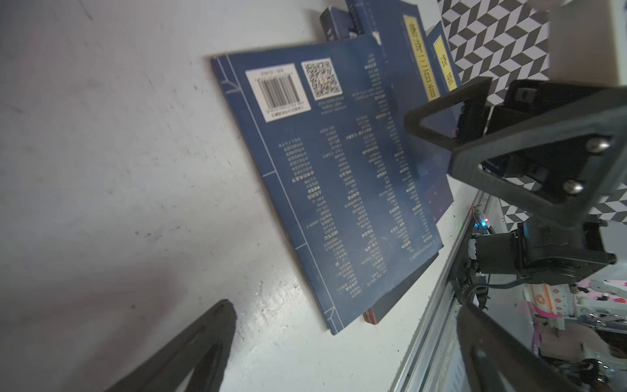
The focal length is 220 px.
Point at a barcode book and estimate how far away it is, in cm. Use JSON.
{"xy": [339, 189], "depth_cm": 17.0}
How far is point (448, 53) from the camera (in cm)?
37.6
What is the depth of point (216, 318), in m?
0.083
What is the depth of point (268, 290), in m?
0.144
